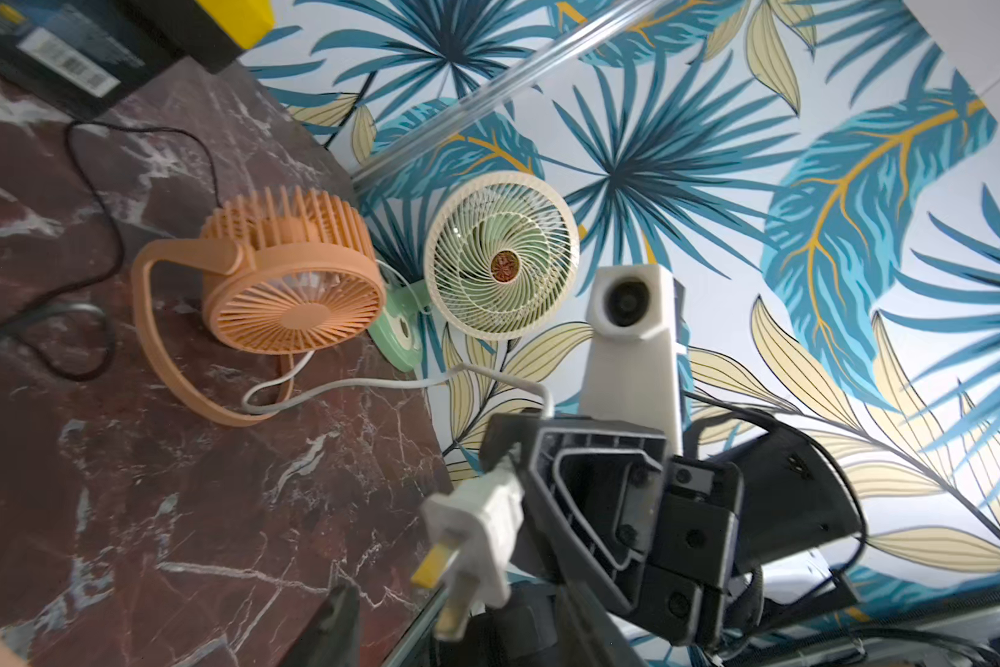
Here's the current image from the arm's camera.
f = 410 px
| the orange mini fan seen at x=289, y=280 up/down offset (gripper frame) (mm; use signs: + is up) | +11 |
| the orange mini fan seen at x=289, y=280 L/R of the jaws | left |
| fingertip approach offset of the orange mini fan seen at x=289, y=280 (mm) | 209 |
